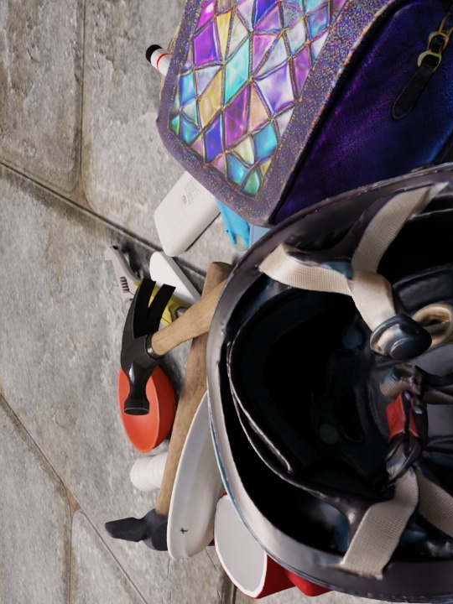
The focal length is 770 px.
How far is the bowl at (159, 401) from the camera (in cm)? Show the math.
Edge pixels: (157, 365), (157, 446)
Actual span across the view ~ 10.1 cm
Apparent span = 446 - 365 = 81 px
Depth = focal length * actual span / apparent span = 770 * 10.1 / 81 = 96.0 cm
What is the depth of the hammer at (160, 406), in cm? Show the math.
Edge pixels: (215, 262), (155, 550)
Actual span across the view ~ 31.0 cm
Apparent span = sqrt((215 - 155)**2 + (550 - 262)**2) = 294 px
Depth = focal length * actual span / apparent span = 770 * 31.0 / 294 = 81.2 cm
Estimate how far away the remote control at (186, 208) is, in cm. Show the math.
Edge pixels: (211, 193), (162, 249)
Actual span across the view ~ 8.0 cm
Apparent span = sqrt((211 - 162)**2 + (249 - 193)**2) = 74 px
Depth = focal length * actual span / apparent span = 770 * 8.0 / 74 = 83.2 cm
